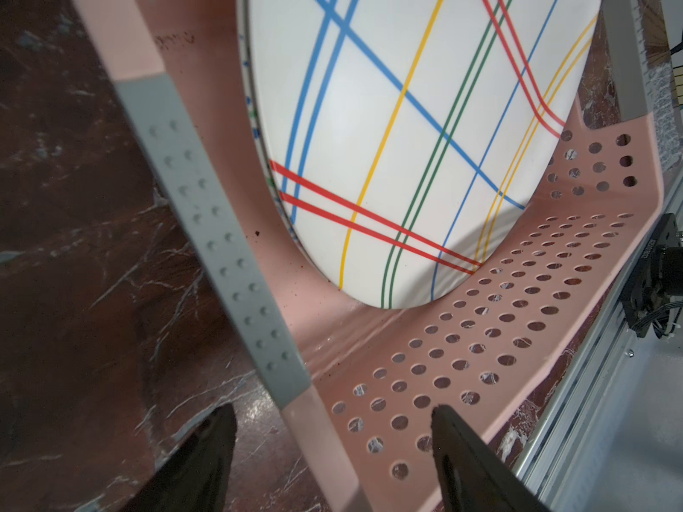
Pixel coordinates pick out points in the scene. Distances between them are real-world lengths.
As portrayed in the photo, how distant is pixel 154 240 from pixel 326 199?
8.3cm

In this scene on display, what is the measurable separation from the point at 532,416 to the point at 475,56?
303mm

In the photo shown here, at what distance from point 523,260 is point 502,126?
90 millimetres

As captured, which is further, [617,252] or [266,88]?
[617,252]

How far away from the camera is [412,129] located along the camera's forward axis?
0.13m

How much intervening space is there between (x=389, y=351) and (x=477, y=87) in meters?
0.14

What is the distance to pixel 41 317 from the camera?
110 millimetres

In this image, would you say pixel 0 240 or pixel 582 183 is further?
pixel 582 183

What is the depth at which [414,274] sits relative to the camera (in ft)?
0.59

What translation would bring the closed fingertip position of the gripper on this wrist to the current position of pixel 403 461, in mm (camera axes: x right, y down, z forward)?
(29, 31, 26)

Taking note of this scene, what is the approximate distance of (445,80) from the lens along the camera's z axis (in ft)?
0.43

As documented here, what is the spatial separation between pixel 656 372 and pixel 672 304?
0.324 feet

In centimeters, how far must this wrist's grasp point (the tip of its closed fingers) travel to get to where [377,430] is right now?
5.3

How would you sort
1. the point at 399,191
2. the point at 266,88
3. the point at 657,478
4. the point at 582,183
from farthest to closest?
the point at 657,478 > the point at 582,183 > the point at 399,191 > the point at 266,88

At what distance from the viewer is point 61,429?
11.4 cm

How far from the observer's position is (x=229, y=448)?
89 millimetres

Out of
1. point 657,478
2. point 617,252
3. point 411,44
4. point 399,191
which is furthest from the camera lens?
point 657,478

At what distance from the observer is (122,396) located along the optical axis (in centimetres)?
12.4

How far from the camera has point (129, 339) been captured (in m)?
0.12

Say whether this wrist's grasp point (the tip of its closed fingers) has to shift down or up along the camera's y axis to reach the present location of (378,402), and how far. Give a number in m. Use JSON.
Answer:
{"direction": "down", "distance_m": 0.021}

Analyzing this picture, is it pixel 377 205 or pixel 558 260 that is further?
pixel 558 260

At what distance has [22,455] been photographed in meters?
0.11

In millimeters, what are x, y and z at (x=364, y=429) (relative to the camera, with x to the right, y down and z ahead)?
(11, 78, 138)

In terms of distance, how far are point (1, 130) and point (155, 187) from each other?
0.05 m

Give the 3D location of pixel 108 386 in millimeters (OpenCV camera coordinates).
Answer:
(-102, 53, 121)

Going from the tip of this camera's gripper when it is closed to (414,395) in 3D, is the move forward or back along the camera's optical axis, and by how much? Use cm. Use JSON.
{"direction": "forward", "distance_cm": 5.1}

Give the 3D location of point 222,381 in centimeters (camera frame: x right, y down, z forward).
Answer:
(-6.1, 5.9, 14.3)
